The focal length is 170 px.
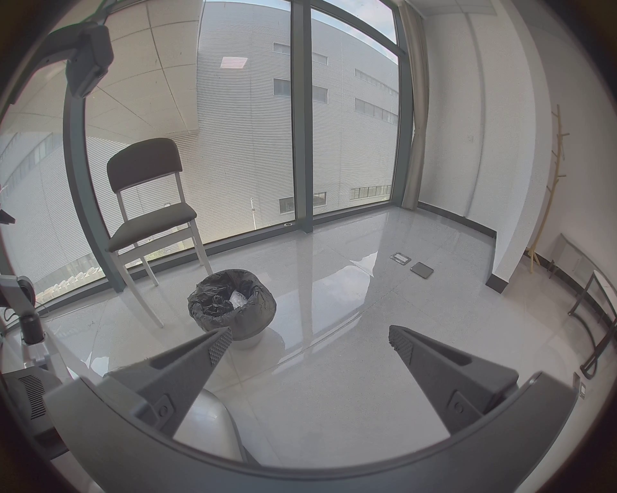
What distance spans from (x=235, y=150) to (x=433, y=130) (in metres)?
2.31

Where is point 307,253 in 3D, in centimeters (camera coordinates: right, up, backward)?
(-0.6, -4.4, -112.2)

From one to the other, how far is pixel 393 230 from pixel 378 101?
4.674 ft

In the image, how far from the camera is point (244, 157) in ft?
3.35

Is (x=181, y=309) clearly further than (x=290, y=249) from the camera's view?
No

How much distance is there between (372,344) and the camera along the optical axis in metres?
0.56

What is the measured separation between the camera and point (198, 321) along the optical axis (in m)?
0.40

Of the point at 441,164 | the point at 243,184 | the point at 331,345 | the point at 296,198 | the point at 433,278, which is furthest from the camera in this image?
the point at 441,164

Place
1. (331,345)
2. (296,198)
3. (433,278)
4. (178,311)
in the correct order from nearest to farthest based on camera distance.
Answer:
(331,345) → (178,311) → (433,278) → (296,198)

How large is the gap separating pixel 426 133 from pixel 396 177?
2.487 ft

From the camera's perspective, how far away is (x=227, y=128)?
2.866 ft

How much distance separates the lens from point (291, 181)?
1289mm

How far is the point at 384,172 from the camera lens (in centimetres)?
186.8

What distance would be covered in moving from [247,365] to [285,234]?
3.339 feet

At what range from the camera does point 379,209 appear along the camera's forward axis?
194.9cm

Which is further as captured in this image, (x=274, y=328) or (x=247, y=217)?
(x=247, y=217)

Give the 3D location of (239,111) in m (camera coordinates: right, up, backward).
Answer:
(-0.454, 0.886, -0.862)

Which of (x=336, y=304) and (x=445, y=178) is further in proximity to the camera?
(x=445, y=178)

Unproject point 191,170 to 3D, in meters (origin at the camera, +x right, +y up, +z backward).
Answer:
(-0.741, 0.485, -0.869)

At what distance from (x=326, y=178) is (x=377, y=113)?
1004mm

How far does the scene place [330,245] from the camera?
1216 millimetres

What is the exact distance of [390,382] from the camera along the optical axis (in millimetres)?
430

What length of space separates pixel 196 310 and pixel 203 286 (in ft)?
0.37
